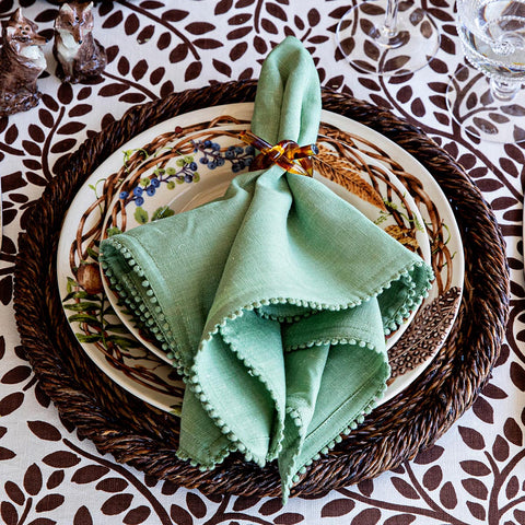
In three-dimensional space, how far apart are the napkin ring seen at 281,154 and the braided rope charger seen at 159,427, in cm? 21.1 cm
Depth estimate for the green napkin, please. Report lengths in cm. 67.6 cm
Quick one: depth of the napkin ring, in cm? 76.7 cm
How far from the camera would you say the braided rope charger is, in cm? 73.7 cm
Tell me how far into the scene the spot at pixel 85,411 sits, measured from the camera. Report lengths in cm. 73.9 cm
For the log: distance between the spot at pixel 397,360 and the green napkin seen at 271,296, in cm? 12.3 cm
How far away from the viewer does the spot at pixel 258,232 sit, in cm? 71.0 cm
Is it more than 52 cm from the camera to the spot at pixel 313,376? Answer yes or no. Yes
